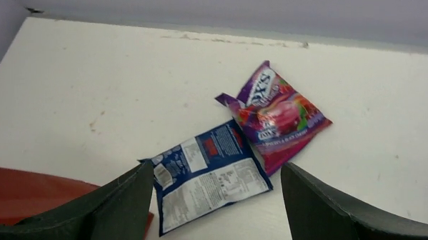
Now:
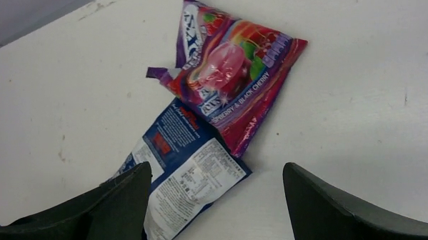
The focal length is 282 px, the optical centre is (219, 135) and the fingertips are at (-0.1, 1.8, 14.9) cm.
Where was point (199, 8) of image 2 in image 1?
[276, 74]
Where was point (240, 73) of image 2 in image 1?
[292, 123]
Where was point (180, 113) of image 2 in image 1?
[231, 132]
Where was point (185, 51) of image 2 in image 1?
[250, 94]
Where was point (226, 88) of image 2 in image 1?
[281, 128]
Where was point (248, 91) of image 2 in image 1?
[292, 136]
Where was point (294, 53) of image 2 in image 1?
[323, 126]
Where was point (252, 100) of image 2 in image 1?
[292, 142]
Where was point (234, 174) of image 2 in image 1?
[260, 186]
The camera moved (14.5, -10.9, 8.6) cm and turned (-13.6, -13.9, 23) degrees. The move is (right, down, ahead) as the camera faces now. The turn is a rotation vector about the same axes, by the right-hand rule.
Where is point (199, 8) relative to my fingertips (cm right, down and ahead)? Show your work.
In image 1: (276, 74)
Lens distortion: small
With the camera's turn undone = (276, 74) rotated by (13.6, 13.9, -23) degrees = (311, -44)
Parallax in x = 311 − 199 = 112 px
Pixels from centre = 311 − 219 = 92 px
Depth = (focal length × move right − pixels from centre × move ahead) / parallax = (282 × 14.5 − 92 × 8.6) / 112 = (4089 − 791.2) / 112 = 3297.8 / 112 = 29.4 cm
Right of the camera = (x − centre x) × depth / focal length = (199 − 219) × 29.4 / 282 = -2.1 cm
Down from the camera = (y − centre y) × depth / focal length = (8 − 135) × 29.4 / 282 = -13.2 cm
From the fingertips = (right, down, depth) − fingertips = (-2.1, -13.2, 29.4) − (-0.1, 1.8, 14.9) = (-2.0, -15.0, 14.5) cm
If I closed now, would that point be between the fingertips? no
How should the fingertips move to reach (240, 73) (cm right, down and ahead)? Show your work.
In image 1: (292, 123)
Lens distortion: small
With the camera's turn undone = (292, 123) rotated by (13.6, 13.9, -23) degrees = (349, 3)
Parallax in x = 349 − 240 = 109 px
Pixels from centre = 349 − 219 = 130 px
Depth = (focal length × move right − pixels from centre × move ahead) / parallax = (282 × 14.5 − 130 × 8.6) / 109 = (4089 − 1118) / 109 = 2971 / 109 = 27.3 cm
Right of the camera = (x − centre x) × depth / focal length = (240 − 219) × 27.3 / 282 = 2.0 cm
Down from the camera = (y − centre y) × depth / focal length = (73 − 135) × 27.3 / 282 = -6.0 cm
From the fingertips = (right, down, depth) − fingertips = (2.0, -6.0, 27.3) − (-0.1, 1.8, 14.9) = (2.1, -7.8, 12.4) cm
If I closed now, would that point be between the fingertips? no
